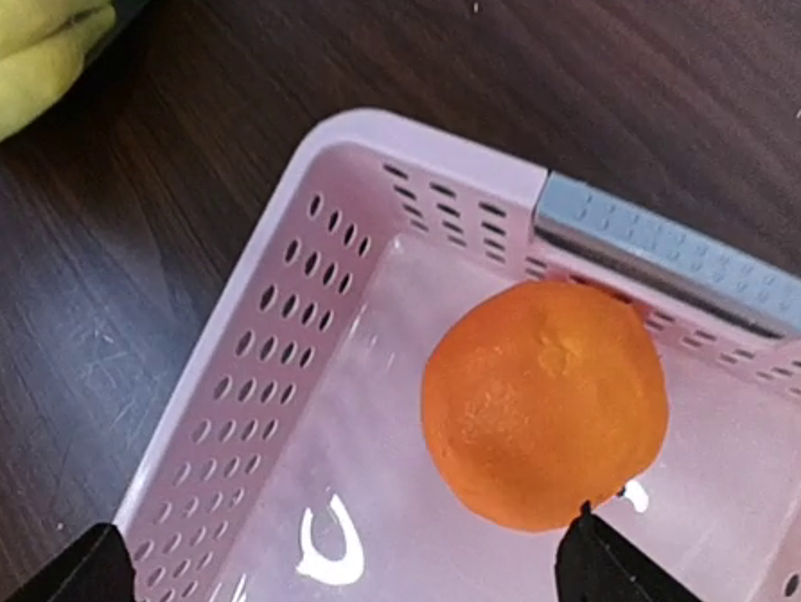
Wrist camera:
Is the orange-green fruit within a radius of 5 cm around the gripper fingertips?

no

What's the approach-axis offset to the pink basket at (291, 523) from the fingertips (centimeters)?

9.4

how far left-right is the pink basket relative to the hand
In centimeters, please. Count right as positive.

-1.9

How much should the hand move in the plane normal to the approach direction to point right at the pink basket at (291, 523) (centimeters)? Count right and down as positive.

-1.9, 10.6

